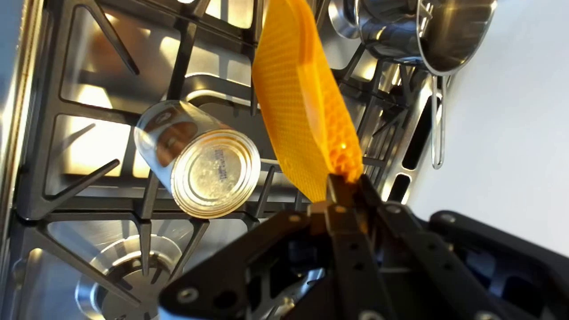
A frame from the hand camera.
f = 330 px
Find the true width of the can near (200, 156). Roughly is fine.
around 0.07 metres
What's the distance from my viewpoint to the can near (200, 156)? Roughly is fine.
around 0.24 metres
